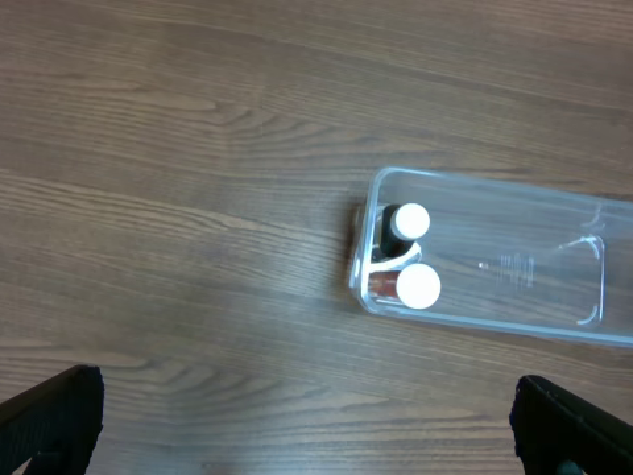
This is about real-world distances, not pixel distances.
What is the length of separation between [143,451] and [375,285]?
0.935 feet

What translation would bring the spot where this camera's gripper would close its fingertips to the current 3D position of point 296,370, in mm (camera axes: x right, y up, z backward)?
(-18, -105, -352)

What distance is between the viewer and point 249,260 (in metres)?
0.456

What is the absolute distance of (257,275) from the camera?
45.5 centimetres

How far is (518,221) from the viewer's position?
0.501m

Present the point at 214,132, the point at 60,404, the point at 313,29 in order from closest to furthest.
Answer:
the point at 60,404, the point at 214,132, the point at 313,29

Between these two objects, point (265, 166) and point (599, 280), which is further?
point (599, 280)

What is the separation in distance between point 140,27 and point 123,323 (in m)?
0.328

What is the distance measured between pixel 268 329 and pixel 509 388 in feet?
0.899

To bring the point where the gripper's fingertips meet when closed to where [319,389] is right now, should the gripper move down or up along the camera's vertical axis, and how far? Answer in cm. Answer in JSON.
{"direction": "down", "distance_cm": 12.5}

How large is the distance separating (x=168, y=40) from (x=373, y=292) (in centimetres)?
36.1

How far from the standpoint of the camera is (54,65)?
457mm

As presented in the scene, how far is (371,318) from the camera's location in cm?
46.5

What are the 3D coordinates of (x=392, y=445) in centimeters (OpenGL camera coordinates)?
(8.0, -21.9, -45.0)

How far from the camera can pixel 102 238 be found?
0.439 metres

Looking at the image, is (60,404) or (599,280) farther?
(599,280)

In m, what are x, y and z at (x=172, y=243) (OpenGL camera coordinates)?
(-0.152, -0.006, -0.448)

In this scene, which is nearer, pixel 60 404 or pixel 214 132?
pixel 60 404

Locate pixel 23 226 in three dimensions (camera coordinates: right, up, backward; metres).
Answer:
(-0.303, 0.012, -0.431)

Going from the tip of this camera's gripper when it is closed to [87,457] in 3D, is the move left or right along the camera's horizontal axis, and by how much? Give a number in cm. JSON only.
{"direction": "left", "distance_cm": 4.5}

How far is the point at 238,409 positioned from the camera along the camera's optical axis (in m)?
0.435

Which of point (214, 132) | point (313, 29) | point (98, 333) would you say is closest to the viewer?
point (98, 333)

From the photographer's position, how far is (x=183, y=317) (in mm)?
440

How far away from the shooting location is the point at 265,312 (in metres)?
0.451

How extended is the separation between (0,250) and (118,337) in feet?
0.490

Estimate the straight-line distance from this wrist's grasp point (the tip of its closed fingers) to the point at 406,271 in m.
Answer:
0.247

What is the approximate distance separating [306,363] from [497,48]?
0.441m
